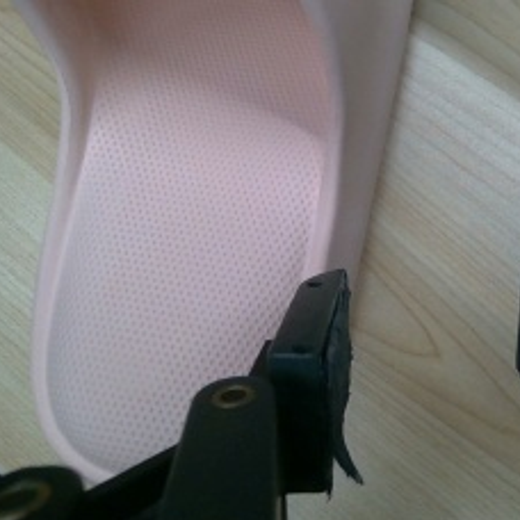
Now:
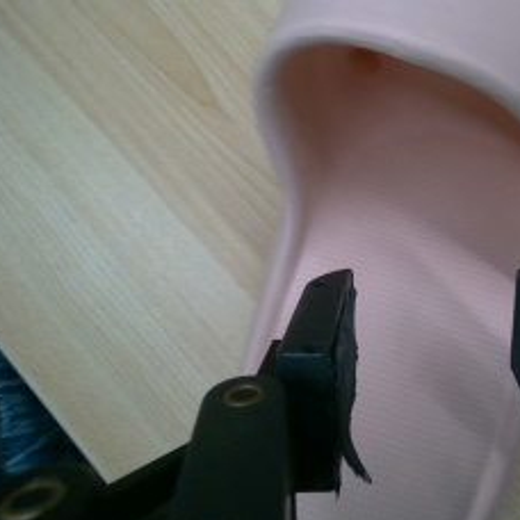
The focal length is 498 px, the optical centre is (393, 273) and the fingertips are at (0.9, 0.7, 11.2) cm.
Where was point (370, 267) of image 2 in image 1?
[164, 155]
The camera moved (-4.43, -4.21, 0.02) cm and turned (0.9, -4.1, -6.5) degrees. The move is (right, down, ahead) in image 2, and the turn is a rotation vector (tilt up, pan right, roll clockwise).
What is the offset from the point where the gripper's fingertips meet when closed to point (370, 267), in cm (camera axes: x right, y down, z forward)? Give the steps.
Same point in image 1: (164, 155)
Lens distortion: small
With the camera's turn undone = (164, 155) rotated by (-0.9, 4.1, 6.5) degrees = (220, 144)
Shift in x = 220 − 370 = -150 px
Pixels from centre = 220 − 393 = -173 px
Depth = (focal length × move right − pixels from centre × move ahead) / shift = (498 × (-4.43) − (-173) × 0.02) / (-150) = (-2206.14 − (-3.46)) / (-150) = -2202.68 / (-150) = 14.7 cm
Right of the camera = (x − centre x) × depth / focal length = (370 − 393) × 14.7 / 498 = -0.7 cm
Down from the camera = (y − centre y) × depth / focal length = (267 − 273) × 14.7 / 498 = -0.2 cm
From the fingertips = (right, down, depth) − fingertips = (-0.7, -0.2, 14.7) − (0.9, 0.7, 11.2) = (-1.6, -0.9, 3.5) cm
Between the fingers? no
